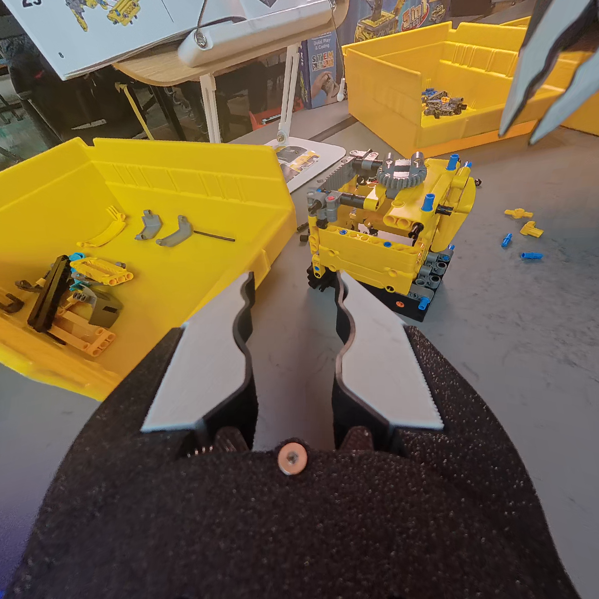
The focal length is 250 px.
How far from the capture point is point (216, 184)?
263mm

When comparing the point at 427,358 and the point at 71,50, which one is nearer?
the point at 427,358

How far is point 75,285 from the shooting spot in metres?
0.257

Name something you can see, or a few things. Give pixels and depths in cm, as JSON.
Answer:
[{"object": "yellow bin", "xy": [194, 181], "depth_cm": 27.3}]

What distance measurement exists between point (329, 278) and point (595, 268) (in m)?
0.225

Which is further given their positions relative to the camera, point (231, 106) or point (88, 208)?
point (231, 106)

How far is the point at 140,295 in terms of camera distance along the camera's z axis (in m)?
0.264

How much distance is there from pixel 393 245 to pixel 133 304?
25.3 cm

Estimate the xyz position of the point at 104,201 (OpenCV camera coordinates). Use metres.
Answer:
(-0.265, -0.134, 0.341)

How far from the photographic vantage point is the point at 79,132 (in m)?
1.705

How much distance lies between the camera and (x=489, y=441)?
0.059 m

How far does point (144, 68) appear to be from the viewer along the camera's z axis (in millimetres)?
215

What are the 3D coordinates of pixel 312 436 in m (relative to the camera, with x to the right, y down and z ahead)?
(0.008, 0.090, 0.164)

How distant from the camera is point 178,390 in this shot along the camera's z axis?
0.231ft

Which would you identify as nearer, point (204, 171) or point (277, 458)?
point (277, 458)

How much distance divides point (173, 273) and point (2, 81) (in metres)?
5.440

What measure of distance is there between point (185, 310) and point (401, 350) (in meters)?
0.216

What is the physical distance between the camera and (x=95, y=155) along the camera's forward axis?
12.22 inches
